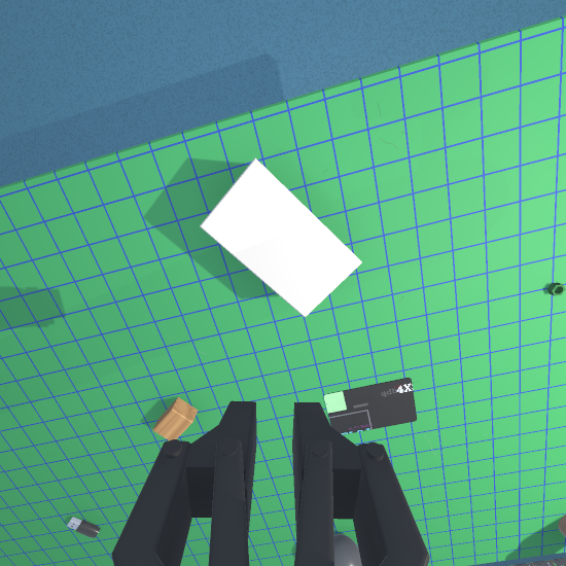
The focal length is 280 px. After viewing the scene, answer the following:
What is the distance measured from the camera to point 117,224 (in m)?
0.23

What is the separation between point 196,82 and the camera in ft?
2.91

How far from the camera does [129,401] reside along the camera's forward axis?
0.28 metres

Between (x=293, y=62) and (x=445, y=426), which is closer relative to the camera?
(x=445, y=426)

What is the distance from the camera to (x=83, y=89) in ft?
2.93

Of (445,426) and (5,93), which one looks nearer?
(445,426)

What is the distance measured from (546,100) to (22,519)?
0.67 metres

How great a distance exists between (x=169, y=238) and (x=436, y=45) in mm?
1079

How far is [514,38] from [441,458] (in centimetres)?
36.9

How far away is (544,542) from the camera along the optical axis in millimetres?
339

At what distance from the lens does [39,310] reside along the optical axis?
0.825ft

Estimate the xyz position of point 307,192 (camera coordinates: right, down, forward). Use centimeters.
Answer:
(1.9, -7.0, 21.8)

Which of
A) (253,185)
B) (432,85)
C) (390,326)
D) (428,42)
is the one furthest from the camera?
(428,42)

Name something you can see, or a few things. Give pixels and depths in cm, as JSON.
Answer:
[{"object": "block", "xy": [175, 420], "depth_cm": 26.7}, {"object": "box", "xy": [280, 240], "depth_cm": 18.1}, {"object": "USB stick", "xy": [83, 527], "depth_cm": 33.0}, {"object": "nut", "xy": [558, 290], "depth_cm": 23.8}, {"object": "card", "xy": [372, 407], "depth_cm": 27.9}, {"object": "ball", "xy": [346, 554], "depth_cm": 30.7}]

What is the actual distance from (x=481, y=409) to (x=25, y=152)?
139.9 centimetres

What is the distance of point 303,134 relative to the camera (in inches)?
8.07

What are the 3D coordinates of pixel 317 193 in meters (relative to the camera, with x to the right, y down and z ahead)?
(0.027, -0.069, 0.218)

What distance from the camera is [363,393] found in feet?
0.90
